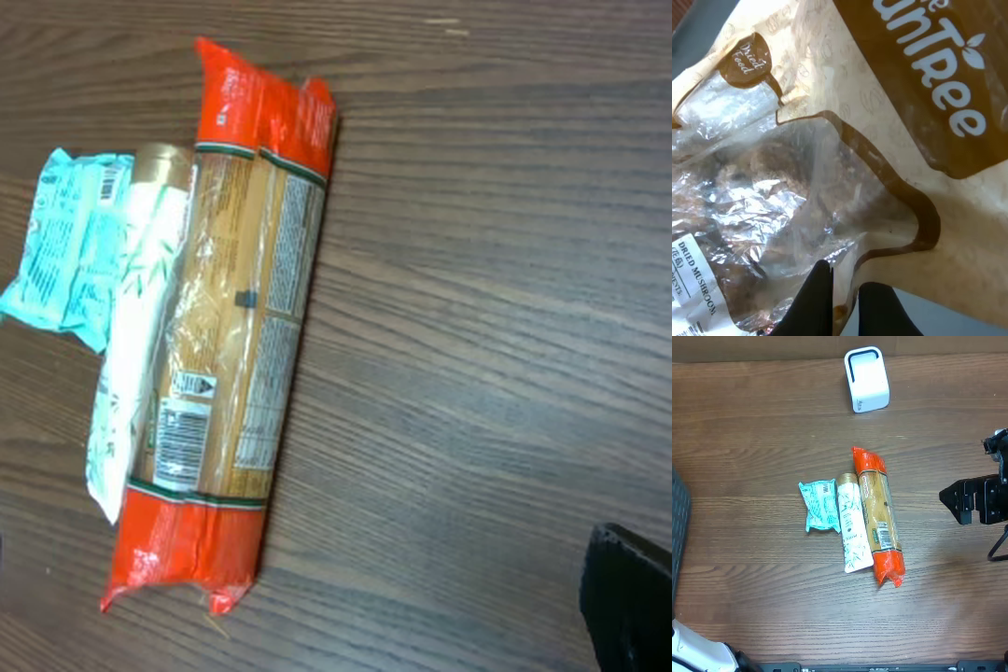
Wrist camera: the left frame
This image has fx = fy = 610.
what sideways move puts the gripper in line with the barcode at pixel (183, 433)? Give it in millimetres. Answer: left: 53
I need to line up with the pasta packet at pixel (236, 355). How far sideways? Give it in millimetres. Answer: left: 27
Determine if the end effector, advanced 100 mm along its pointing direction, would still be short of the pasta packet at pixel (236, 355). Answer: Yes
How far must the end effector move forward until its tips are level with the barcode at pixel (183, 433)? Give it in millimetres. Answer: 185
